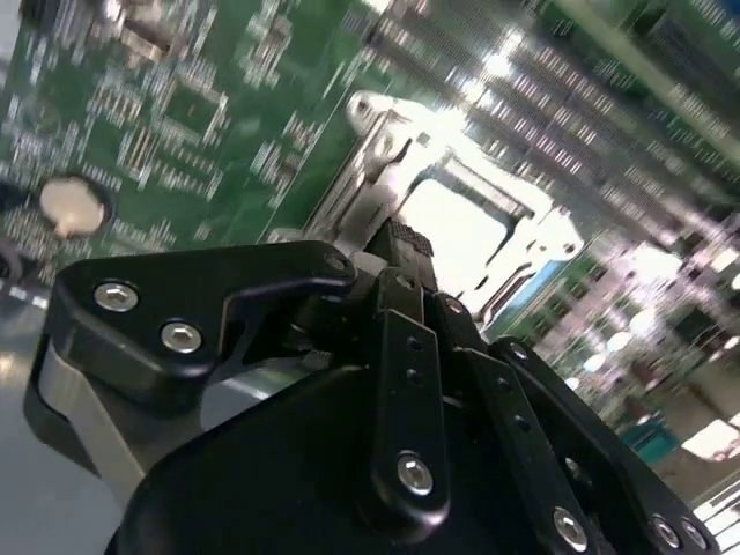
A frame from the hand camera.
<question>What's the depth of pixel 90,65 in this frame in centimeters?</question>
<answer>Approx. 13.9 centimetres</answer>
<question>Looking at this photo, would you say pixel 467,420 is nearer to the camera than pixel 311,119? Answer yes or no.</question>
<answer>Yes</answer>
<question>What's the camera's distance to pixel 542,35 in centimeters?</question>
<answer>Approx. 13.8 centimetres</answer>
